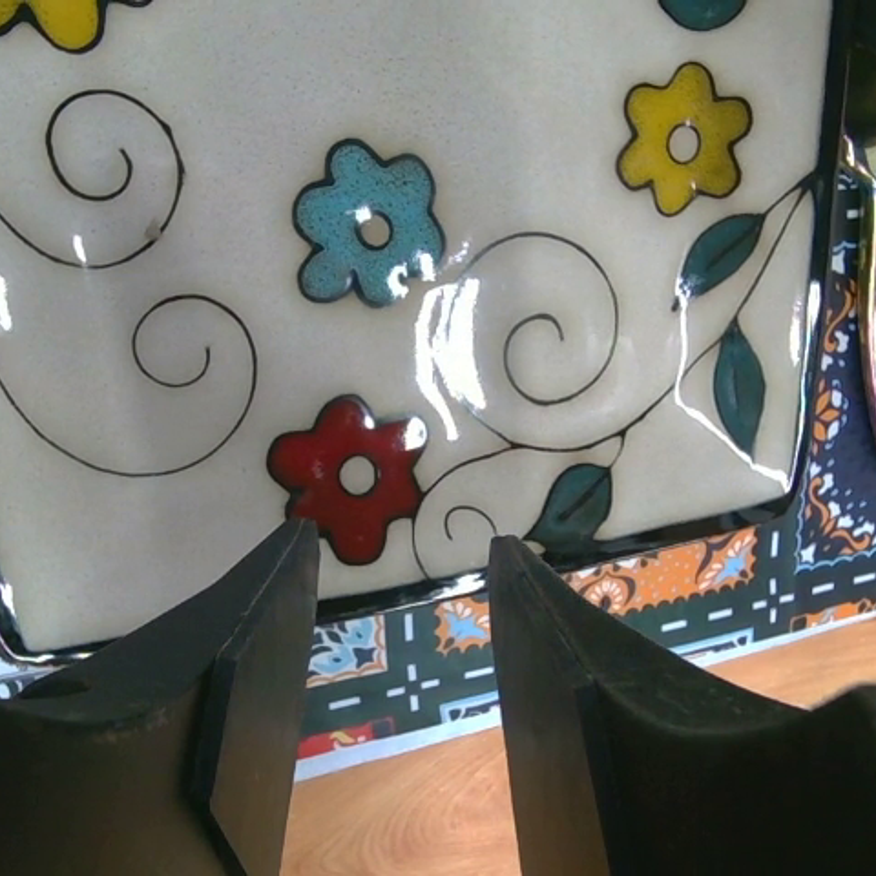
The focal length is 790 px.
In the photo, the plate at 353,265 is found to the left of the gripper.
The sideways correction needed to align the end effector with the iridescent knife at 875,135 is 12.5 cm right.
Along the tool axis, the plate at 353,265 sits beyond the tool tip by 6.3 cm.
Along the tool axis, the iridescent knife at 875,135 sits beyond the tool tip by 11.8 cm.
